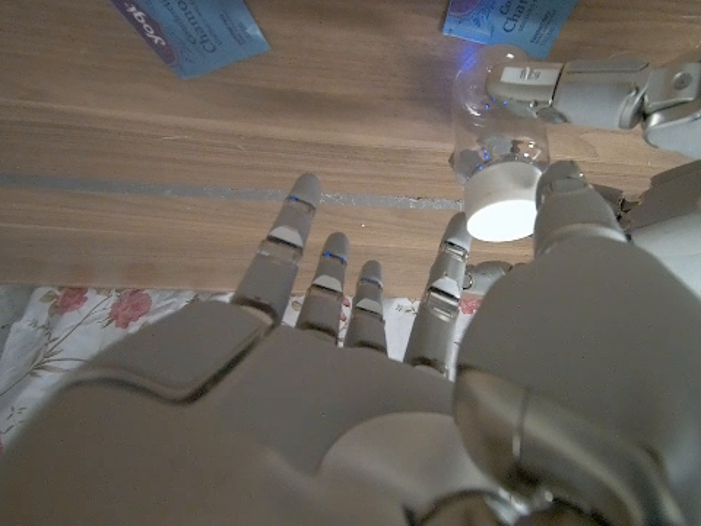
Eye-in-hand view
the point at (119, 122) distance from viewpoint:
0.302 m.
the point at (341, 177) distance from viewpoint:
0.335 m.
the point at (230, 117) distance from viewpoint:
0.287 m.
the point at (171, 126) distance from viewpoint:
0.301 m.
the point at (29, 35) distance from viewpoint:
0.249 m.
the point at (257, 197) distance from viewpoint:
0.370 m.
3D distance between the point at (29, 35) and the point at (425, 159):
0.284 m.
